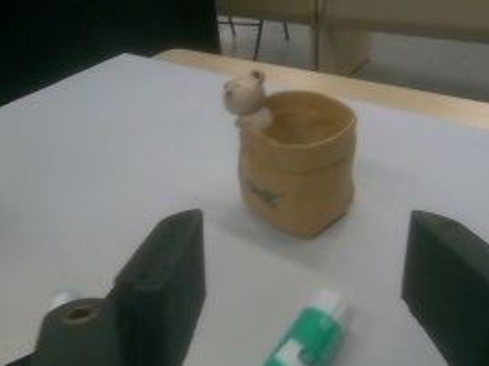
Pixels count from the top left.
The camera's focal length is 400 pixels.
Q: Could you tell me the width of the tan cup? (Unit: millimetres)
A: 73
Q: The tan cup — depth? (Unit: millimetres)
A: 238
